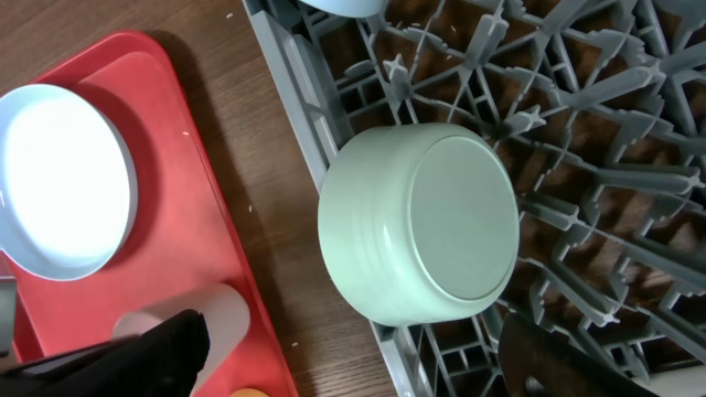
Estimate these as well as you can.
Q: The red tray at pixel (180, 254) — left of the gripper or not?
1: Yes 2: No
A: 1
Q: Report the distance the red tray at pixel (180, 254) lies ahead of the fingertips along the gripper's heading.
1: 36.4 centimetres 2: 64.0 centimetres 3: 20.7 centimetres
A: 3
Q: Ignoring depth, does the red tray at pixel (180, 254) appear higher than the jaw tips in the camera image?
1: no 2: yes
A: 2
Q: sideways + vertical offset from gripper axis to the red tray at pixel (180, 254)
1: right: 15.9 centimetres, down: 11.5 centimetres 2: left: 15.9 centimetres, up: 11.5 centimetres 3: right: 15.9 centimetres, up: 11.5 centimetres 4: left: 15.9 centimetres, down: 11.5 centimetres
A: 4
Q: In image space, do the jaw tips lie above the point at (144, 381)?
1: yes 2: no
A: 1
